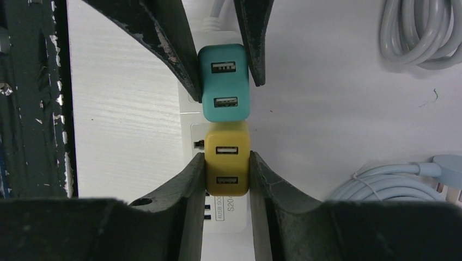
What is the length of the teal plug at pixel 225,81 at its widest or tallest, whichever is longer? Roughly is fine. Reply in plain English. That's around 0.04 metres.
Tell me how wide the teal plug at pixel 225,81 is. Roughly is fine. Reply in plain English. roughly 0.02 metres
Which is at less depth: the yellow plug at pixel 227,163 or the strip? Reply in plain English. The yellow plug is nearer the lens.
